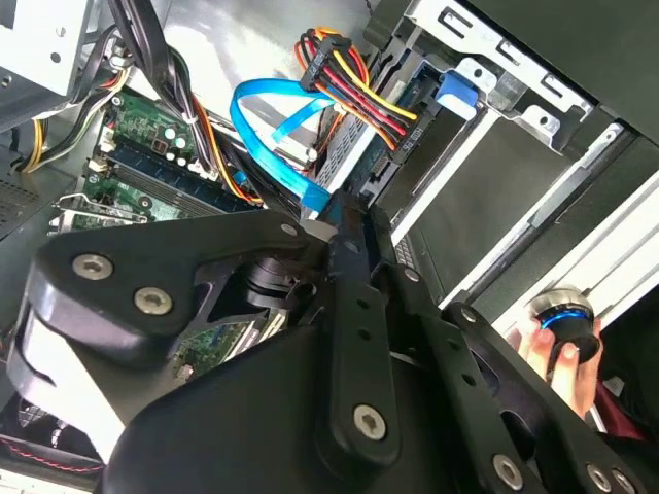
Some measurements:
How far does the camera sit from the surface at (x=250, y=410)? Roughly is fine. Its depth is about 6 cm.
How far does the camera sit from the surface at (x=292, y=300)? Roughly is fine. Its depth is about 11 cm.
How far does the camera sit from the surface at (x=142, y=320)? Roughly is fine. Its depth is about 6 cm.
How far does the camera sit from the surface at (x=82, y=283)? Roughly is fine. Its depth is about 6 cm.
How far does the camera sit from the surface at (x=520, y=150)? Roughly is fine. Its depth is about 24 cm.
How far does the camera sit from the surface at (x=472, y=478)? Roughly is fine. Its depth is about 6 cm.
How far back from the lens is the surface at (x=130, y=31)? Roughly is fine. Depth: 20 cm.
